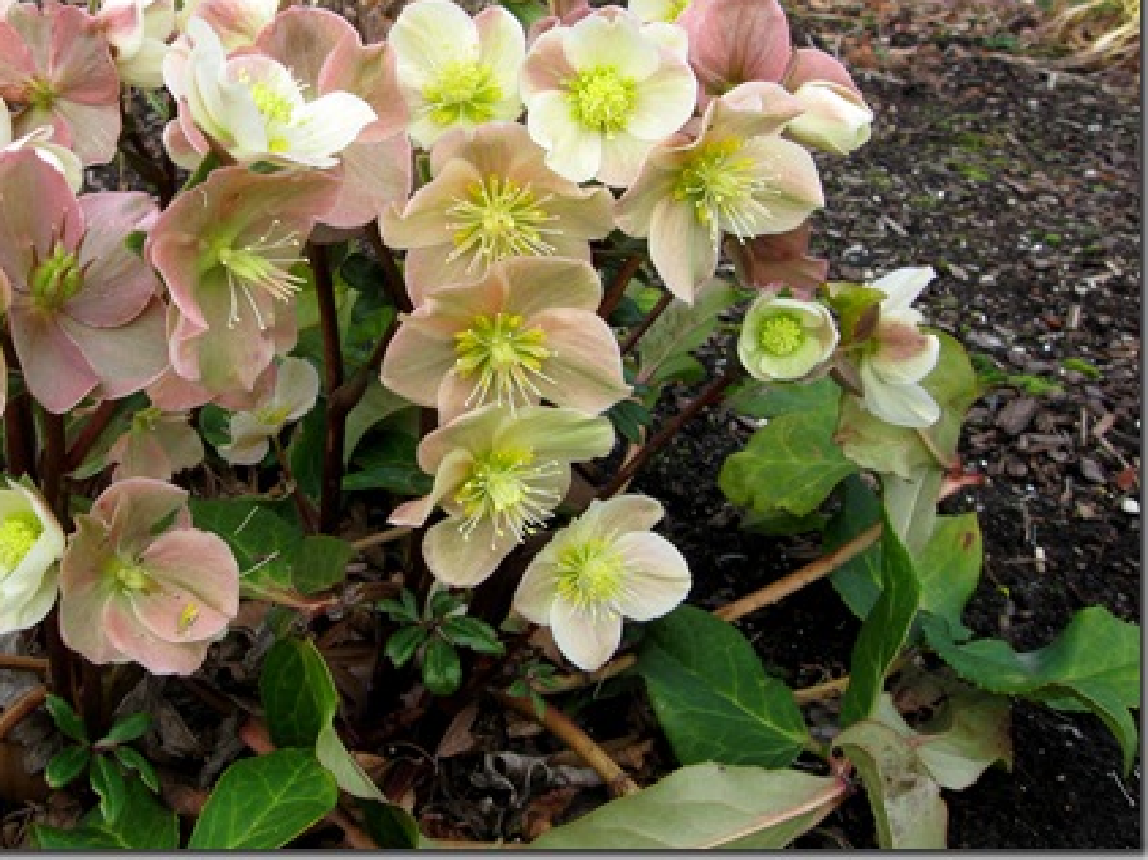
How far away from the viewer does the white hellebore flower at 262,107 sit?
0.748 m
